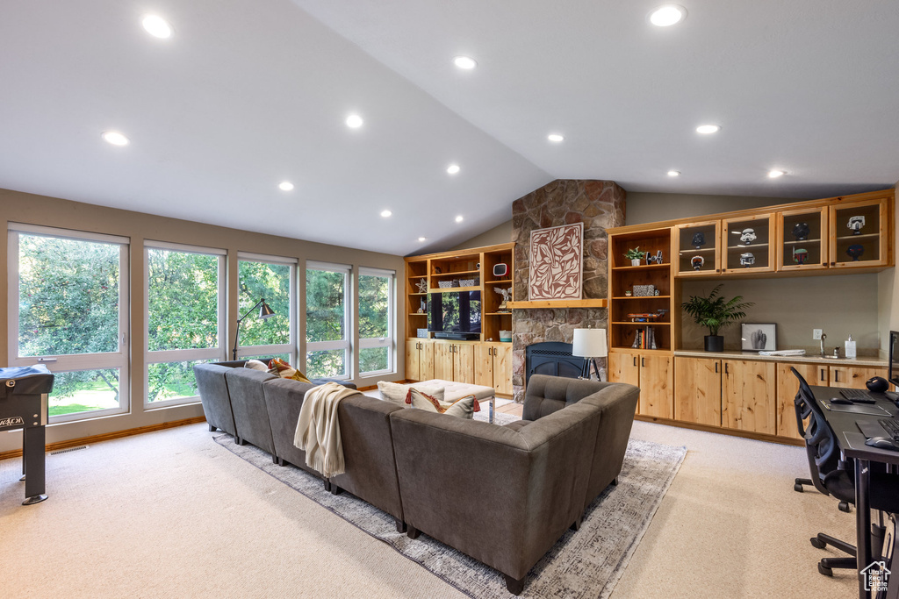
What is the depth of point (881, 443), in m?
1.661
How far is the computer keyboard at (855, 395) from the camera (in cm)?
263.8
